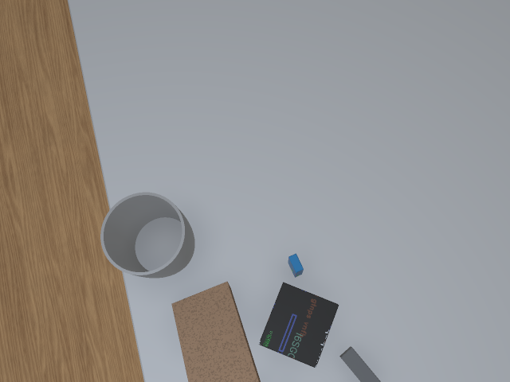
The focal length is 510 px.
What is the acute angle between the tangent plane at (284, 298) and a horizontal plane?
0°
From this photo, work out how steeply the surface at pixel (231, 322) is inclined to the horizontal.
30°
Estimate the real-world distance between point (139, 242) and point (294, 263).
20.0 centimetres
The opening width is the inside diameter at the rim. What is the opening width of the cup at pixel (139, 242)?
8.2 centimetres
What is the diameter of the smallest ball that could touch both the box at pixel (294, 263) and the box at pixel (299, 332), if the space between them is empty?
1.9 centimetres
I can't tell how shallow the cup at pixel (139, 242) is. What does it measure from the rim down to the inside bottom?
9.5 centimetres
